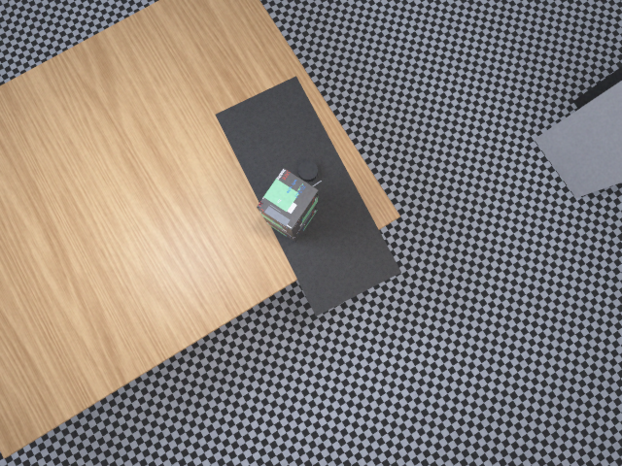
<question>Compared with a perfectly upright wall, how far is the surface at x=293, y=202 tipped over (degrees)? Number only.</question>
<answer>90</answer>
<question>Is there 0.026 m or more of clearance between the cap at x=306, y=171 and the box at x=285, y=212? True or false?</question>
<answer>True.</answer>
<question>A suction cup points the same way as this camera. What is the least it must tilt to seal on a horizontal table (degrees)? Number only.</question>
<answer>8</answer>
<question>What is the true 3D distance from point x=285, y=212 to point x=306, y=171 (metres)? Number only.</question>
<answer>0.262</answer>
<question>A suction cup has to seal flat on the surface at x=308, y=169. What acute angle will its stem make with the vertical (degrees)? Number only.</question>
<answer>0</answer>
